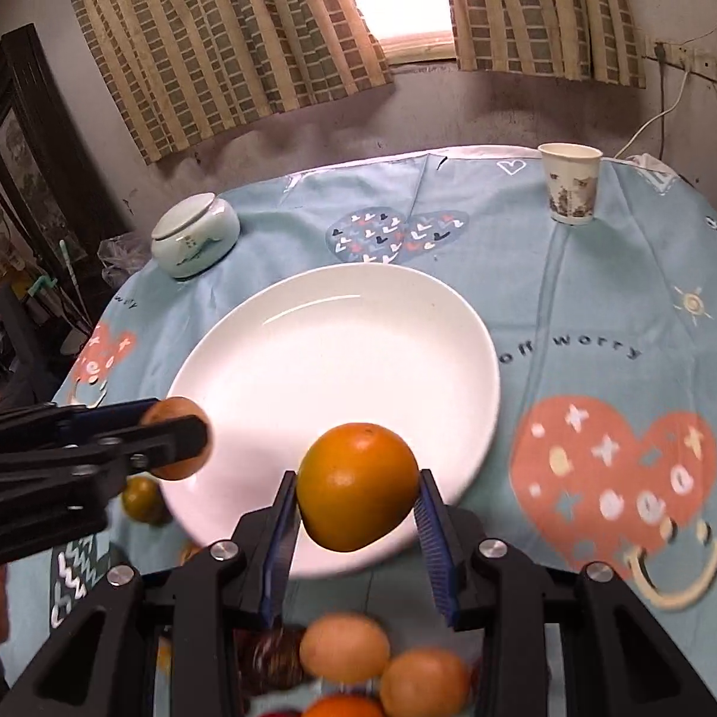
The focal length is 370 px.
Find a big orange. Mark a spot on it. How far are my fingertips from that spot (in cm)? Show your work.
Where the fingertips would meet: pixel (363, 488), depth ≈ 12.9 cm
Big orange: pixel (357, 487), depth ≈ 9.8 cm
Ahead = object depth - fingertip depth = 9.8 - 12.9 = -3.1 cm
Right of the fingertips ≈ -0.2 cm
Down from the fingertips ≈ -0.9 cm
Distance = √(ahead² + right² + down²) = √((-3.1)² + (-0.2)² + (-0.9)²) = 3.2 cm
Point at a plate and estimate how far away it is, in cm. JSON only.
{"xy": [383, 345], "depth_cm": 28.4}
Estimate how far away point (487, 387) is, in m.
0.210
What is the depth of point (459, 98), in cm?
72.4
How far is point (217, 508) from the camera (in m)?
0.233
